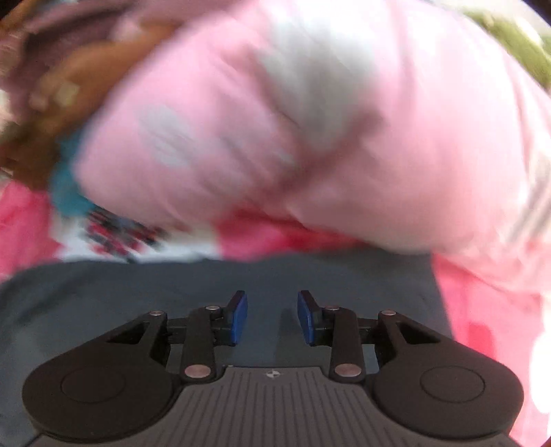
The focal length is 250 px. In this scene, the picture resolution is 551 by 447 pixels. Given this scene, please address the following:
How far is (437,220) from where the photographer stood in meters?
0.147

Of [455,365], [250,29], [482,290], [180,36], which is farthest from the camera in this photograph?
[482,290]

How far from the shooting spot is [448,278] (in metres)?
0.204

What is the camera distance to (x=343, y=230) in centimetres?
20.1

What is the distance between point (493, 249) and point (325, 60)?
192 millimetres

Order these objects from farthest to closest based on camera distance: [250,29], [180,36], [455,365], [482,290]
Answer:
[482,290], [180,36], [250,29], [455,365]

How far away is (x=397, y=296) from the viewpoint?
0.617 ft

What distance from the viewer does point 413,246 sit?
0.610ft

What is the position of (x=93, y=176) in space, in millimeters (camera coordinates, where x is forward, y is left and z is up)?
(177, 153, 50)

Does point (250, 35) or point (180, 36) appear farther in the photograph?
point (180, 36)

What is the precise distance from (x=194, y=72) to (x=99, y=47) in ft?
0.395

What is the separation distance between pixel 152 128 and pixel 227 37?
3.00 inches

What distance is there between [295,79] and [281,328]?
0.156 meters

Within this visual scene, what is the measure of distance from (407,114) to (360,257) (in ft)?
0.431

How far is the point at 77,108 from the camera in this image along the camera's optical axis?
0.498 ft

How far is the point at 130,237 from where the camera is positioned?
22.4cm

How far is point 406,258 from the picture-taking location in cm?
20.7

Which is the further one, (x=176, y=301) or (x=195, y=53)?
(x=176, y=301)

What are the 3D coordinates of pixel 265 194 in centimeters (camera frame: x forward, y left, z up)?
(20.1, 0.6, 3.3)

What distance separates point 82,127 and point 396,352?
26.6 cm

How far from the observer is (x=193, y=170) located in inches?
6.48

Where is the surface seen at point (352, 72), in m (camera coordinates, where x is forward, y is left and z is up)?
(0.104, -0.039, 0.081)

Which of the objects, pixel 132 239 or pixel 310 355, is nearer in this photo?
pixel 310 355
